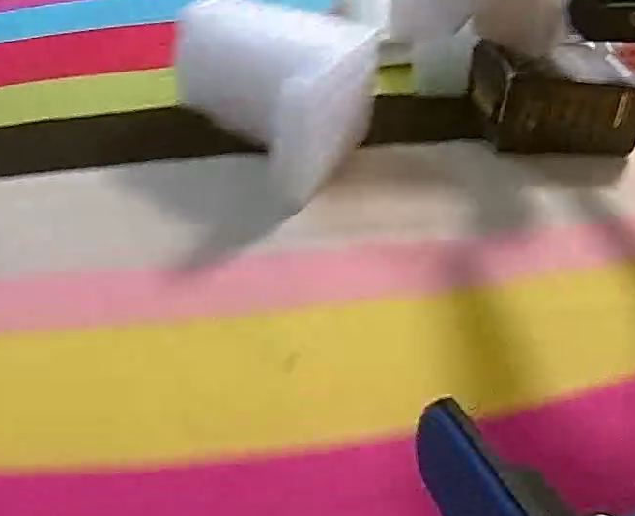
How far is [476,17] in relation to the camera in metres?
0.233

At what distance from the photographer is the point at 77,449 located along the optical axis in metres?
0.135

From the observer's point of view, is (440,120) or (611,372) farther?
(440,120)

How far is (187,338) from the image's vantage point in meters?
0.166

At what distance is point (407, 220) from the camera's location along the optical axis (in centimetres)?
21.5

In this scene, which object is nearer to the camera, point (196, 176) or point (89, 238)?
point (89, 238)

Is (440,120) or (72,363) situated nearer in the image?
(72,363)

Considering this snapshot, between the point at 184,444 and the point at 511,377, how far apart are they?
0.096 m

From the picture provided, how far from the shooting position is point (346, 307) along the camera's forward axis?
0.182m

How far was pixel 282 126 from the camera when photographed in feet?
0.636

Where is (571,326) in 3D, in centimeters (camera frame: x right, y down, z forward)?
(8.6, 2.2, 18.5)

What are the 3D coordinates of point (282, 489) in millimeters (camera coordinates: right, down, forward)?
(-6, 56, 136)

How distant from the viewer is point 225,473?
0.137 m

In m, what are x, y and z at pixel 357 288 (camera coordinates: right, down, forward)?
(0.013, 0.010, 0.188)

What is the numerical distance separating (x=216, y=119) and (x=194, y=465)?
5.89 inches

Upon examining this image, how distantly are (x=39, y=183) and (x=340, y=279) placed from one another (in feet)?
0.401

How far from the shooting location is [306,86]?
185 millimetres

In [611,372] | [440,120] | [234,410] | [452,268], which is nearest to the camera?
[234,410]

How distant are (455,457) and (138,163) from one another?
0.173 m

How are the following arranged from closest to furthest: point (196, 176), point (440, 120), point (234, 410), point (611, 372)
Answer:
1. point (234, 410)
2. point (611, 372)
3. point (196, 176)
4. point (440, 120)

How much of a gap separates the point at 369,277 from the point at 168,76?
160 millimetres

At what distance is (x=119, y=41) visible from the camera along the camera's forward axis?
313 millimetres

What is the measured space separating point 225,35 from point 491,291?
0.435 ft
